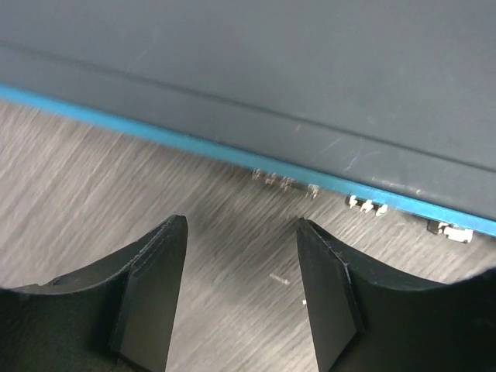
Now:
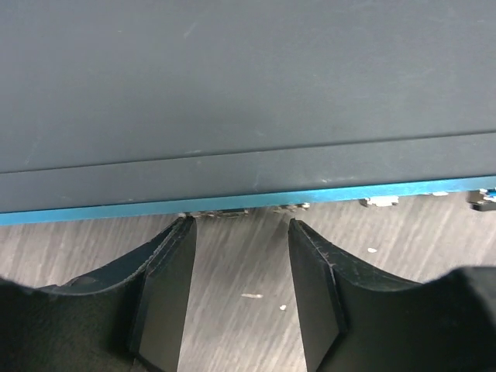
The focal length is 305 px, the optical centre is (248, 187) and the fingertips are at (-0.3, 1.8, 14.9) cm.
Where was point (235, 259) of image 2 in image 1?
[277, 238]
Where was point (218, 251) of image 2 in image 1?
[264, 224]
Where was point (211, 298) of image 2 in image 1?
[239, 267]
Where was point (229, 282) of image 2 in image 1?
[262, 257]
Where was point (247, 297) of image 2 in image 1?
[274, 278]
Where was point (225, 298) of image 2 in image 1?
[253, 272]
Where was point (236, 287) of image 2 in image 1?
[268, 264]
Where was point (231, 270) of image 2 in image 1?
[269, 246]
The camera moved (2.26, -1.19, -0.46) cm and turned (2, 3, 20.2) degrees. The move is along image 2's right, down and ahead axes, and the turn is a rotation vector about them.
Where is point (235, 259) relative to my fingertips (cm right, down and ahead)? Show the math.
Same point in image 1: (277, 238)
Lens distortion: small
Corrected for the turn = (277, 238) rotated by (-2, -3, -20.2) degrees = (279, 238)
Shift in x = 279 - 235 = 44 px
Pixels from centre = 279 - 248 = 31 px
Depth = (focal length * move right - pixels from centre * move ahead) / shift = (305 * 2.26 - 31 * (-0.46)) / 44 = (689.3 - (-14.26)) / 44 = 703.56 / 44 = 16.0 cm
Right of the camera = (x - centre x) * depth / focal length = (235 - 248) * 16.0 / 305 = -0.7 cm
Down from the camera = (y - centre y) * depth / focal length = (259 - 187) * 16.0 / 305 = 3.8 cm
Offset = (right, down, depth) - fingertips = (-0.7, 3.8, 16.0) - (-0.3, 1.8, 14.9) = (-0.4, 2.0, 1.1) cm
Would closing now pinch that exact spot? no
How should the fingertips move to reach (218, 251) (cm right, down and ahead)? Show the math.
Same point in image 1: (264, 224)
Lens distortion: small
Corrected for the turn = (264, 224) rotated by (-2, -3, -20.2) degrees = (262, 229)
Shift in x = 262 - 218 = 44 px
Pixels from centre = 262 - 248 = 14 px
Depth = (focal length * move right - pixels from centre * move ahead) / shift = (305 * 2.26 - 14 * (-0.46)) / 44 = (689.3 - (-6.44)) / 44 = 695.74 / 44 = 15.8 cm
Right of the camera = (x - centre x) * depth / focal length = (218 - 248) * 15.8 / 305 = -1.6 cm
Down from the camera = (y - centre y) * depth / focal length = (251 - 187) * 15.8 / 305 = 3.3 cm
Offset = (right, down, depth) - fingertips = (-1.6, 3.3, 15.8) - (-0.3, 1.8, 14.9) = (-1.3, 1.5, 0.9) cm
Would closing now pinch that exact spot? maybe
